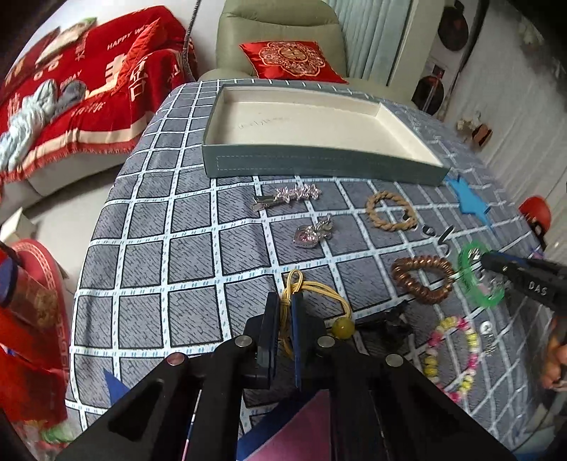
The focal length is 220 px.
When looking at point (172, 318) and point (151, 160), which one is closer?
point (172, 318)

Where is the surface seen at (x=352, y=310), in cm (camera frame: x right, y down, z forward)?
(4.3, 4.4, 13.4)

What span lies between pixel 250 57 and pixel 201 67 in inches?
25.20

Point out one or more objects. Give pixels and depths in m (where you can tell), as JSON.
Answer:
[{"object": "silver hair clip", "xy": [288, 195], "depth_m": 0.179}, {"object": "red-covered sofa", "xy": [88, 96]}, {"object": "yellow hair tie", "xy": [319, 287]}, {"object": "empty grey-green box", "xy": [319, 163], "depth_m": 0.192}]

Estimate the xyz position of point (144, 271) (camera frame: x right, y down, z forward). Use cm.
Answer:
(-10.0, 2.0, 13.0)

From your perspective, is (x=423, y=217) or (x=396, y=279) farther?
(x=423, y=217)

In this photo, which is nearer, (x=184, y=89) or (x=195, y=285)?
(x=195, y=285)

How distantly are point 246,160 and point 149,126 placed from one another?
0.201 metres

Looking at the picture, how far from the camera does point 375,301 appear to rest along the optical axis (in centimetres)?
13.9

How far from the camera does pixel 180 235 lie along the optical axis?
151 mm

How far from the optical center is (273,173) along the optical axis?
0.196m

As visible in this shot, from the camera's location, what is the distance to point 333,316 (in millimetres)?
130

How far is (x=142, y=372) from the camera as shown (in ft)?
0.305

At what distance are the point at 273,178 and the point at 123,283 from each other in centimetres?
15.5

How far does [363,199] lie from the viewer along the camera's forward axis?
19.6cm

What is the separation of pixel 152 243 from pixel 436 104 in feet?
7.879

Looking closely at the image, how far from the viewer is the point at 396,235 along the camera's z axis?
17.7 centimetres

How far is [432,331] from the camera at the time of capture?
0.421ft
